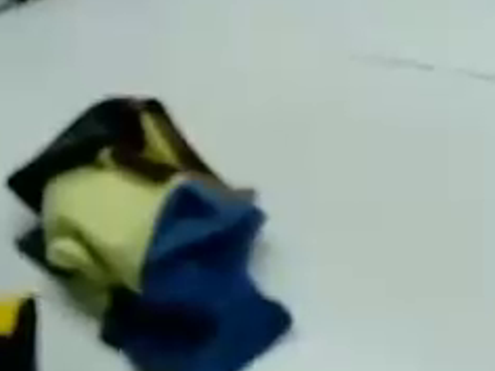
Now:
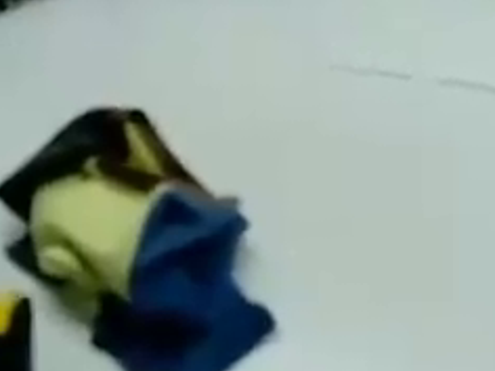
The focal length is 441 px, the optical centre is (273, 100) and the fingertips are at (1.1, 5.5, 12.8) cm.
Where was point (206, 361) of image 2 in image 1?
[218, 358]
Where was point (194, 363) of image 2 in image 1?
[205, 360]
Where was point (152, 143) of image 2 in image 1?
[168, 134]
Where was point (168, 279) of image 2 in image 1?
[181, 273]
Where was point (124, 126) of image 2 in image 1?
[140, 116]
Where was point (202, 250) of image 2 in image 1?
[217, 244]
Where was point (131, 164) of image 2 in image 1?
[146, 155]
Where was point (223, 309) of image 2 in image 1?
[235, 302]
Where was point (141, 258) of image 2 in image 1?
[154, 251]
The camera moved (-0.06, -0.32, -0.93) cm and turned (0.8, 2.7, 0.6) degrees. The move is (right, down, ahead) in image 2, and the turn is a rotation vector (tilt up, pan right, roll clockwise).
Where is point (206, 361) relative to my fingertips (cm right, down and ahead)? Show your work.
Same point in image 1: (218, 358)
Lens distortion: too large to triangulate
Depth ≈ 21.4 cm
Right of the camera ≈ -3.8 cm
Down from the camera ≈ 14.6 cm
Offset = (right, down, depth) - fingertips = (-3.8, 14.6, 21.4) - (1.1, 5.5, 12.8) = (-4.9, 9.1, 8.6) cm
Between the fingers? no
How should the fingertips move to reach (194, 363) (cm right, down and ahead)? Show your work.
Same point in image 1: (205, 360)
Lens distortion: too large to triangulate
Depth ≈ 20.8 cm
Right of the camera ≈ -4.4 cm
Down from the camera ≈ 14.4 cm
Offset = (right, down, depth) - fingertips = (-4.4, 14.4, 20.8) - (1.1, 5.5, 12.8) = (-5.5, 8.9, 8.0) cm
Between the fingers? no
